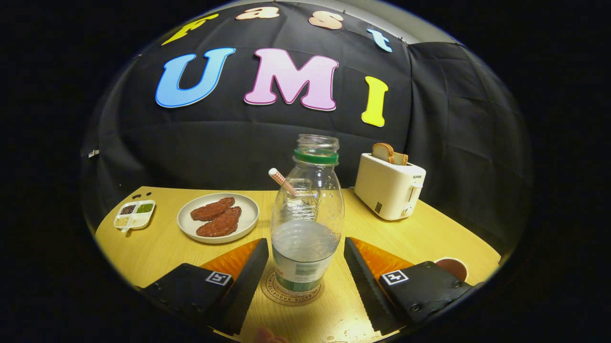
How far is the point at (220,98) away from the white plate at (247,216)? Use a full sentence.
The real-world distance between the point at (220,98) and the white plate at (247,216) is approximately 0.447 meters.
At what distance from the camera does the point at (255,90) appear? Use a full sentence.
The estimated depth of the point at (255,90) from the camera is 0.436 meters.
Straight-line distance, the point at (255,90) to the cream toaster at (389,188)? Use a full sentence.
As the crow flies, the point at (255,90) to the cream toaster at (389,188) is 0.547 meters.
